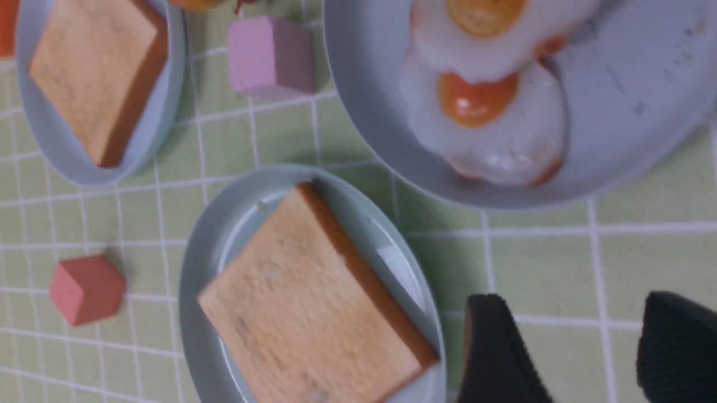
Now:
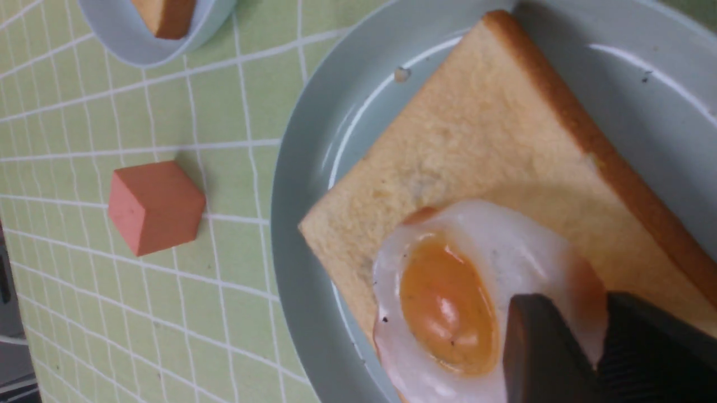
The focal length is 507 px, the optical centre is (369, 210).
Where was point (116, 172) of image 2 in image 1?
[61, 262]
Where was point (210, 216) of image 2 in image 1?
[130, 296]
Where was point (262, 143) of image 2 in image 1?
[172, 243]
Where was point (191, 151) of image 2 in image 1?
[116, 247]
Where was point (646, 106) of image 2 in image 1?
[373, 230]
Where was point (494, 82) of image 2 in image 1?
[302, 217]
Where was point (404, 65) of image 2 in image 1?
[263, 200]
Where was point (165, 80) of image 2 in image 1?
[99, 195]
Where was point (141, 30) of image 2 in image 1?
[85, 160]
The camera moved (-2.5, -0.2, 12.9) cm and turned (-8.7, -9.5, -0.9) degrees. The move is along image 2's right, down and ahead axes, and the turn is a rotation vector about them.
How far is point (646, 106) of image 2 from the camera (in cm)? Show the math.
In image 1: (373, 230)
Lens distortion: small
Corrected for the turn = (373, 230) rotated by (8.7, 9.5, 0.9) degrees = (459, 153)
Parallax in x = 459 - 646 = -187 px
Pixels from centre = 459 - 369 = 90 px
Depth = (focal length × move right - pixels from centre × move ahead) / parallax = (507 × (-2.5) - 90 × 12.9) / (-187) = (-1267.5 - 1161) / (-187) = -2428.5 / (-187) = 13.0 cm
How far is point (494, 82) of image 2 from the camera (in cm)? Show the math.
In image 1: (302, 217)
Lens distortion: small
Corrected for the turn = (302, 217) rotated by (8.7, 9.5, 0.9) degrees = (387, 139)
Parallax in x = 387 - 494 = -107 px
Pixels from centre = 387 - 369 = 18 px
Depth = (focal length × move right - pixels from centre × move ahead) / parallax = (507 × (-2.5) - 18 × 12.9) / (-107) = (-1267.5 - 232.2) / (-107) = -1499.7 / (-107) = 14.0 cm
